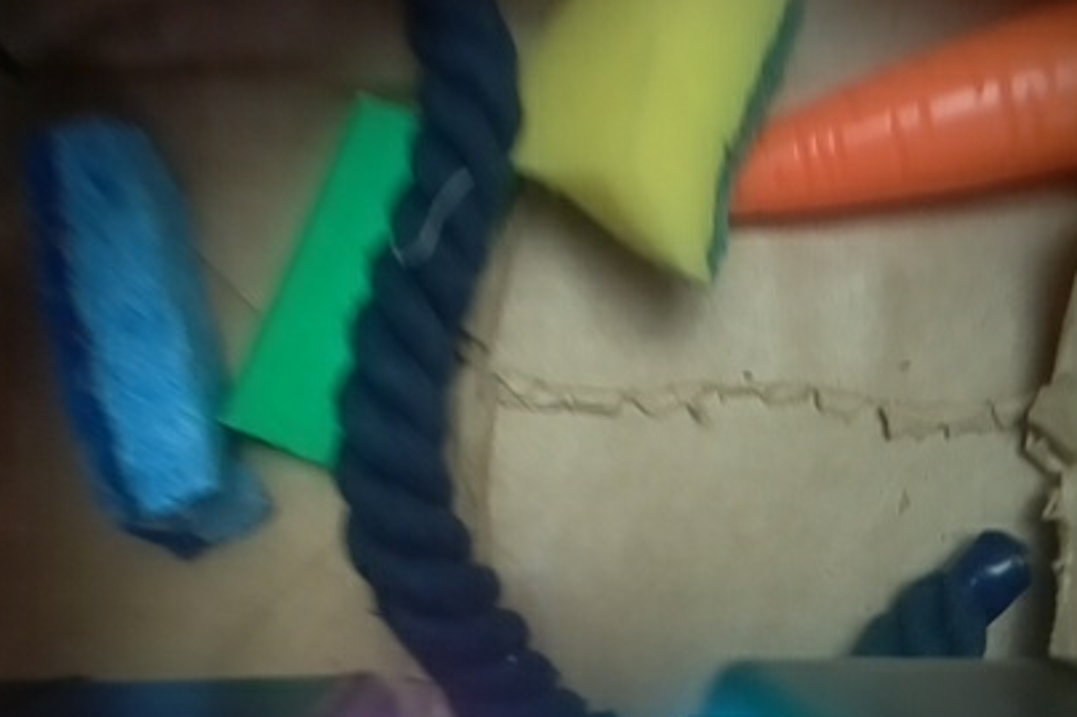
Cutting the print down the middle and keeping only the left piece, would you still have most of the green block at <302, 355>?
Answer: Yes.
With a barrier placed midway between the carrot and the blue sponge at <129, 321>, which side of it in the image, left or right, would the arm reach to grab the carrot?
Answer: Right.
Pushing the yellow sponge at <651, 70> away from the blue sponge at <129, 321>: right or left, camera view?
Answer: Right.
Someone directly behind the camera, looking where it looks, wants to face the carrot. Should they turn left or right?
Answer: Right.
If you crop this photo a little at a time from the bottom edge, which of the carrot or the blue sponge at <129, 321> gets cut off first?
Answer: The blue sponge.
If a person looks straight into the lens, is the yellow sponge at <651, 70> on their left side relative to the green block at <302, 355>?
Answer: Yes.
